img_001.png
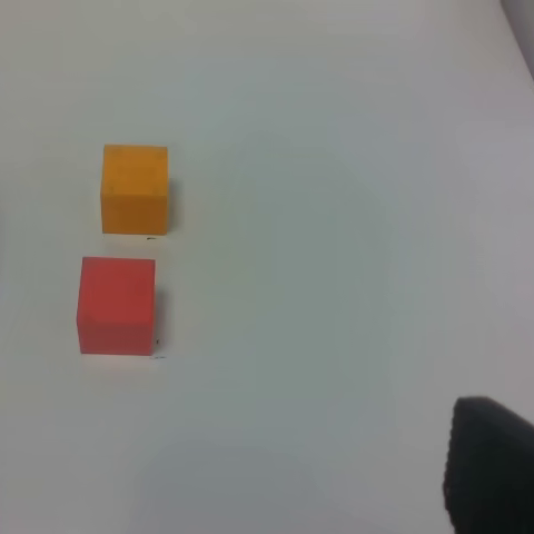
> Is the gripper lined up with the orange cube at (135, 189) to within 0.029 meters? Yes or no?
No.
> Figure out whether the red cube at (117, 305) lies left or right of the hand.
Left.
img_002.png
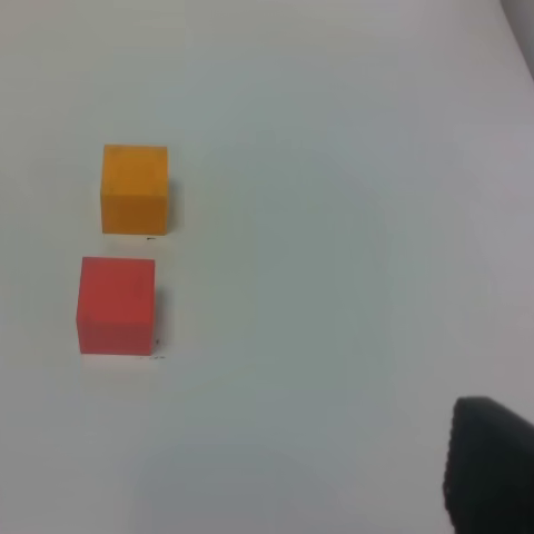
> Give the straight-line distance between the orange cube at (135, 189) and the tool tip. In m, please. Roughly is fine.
0.30 meters.
